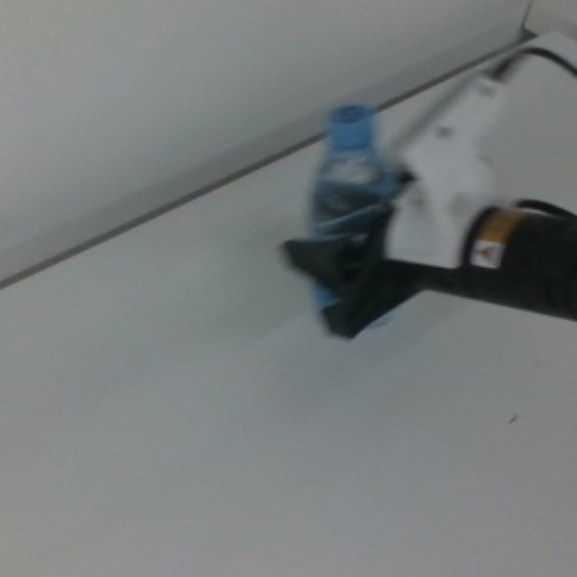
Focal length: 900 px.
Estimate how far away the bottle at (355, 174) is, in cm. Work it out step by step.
Actual span ≈ 8.3 cm
Edges: (355, 104), (355, 238)
Span in the image = 238 − 104 = 134 px
Distance from the camera = focal length × actual span ÷ span in the image = 900 × 8.3 ÷ 134 = 55.7 cm
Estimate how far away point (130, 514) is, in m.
0.563
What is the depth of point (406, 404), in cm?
62.4
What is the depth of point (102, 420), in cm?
61.3
